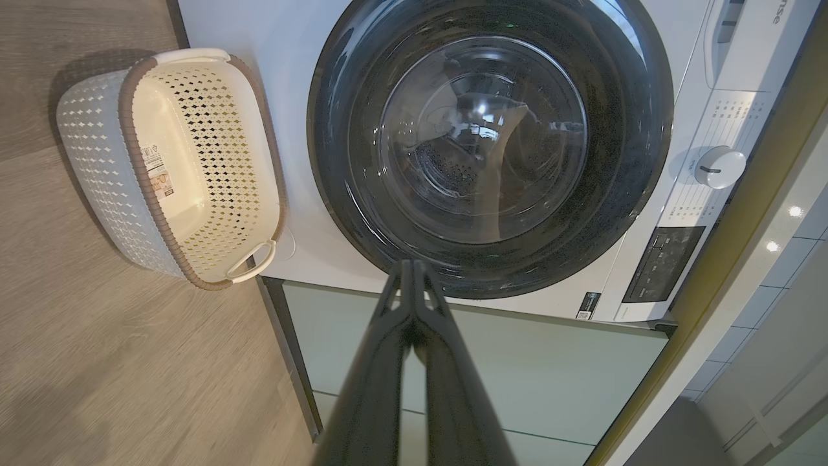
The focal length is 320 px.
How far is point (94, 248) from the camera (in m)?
0.393
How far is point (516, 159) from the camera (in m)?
0.469
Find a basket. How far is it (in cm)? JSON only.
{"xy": [165, 127], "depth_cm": 47.8}
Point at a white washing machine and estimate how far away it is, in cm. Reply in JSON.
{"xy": [515, 136], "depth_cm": 45.6}
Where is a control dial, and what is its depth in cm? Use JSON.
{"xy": [720, 167], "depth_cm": 42.4}
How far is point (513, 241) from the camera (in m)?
0.516
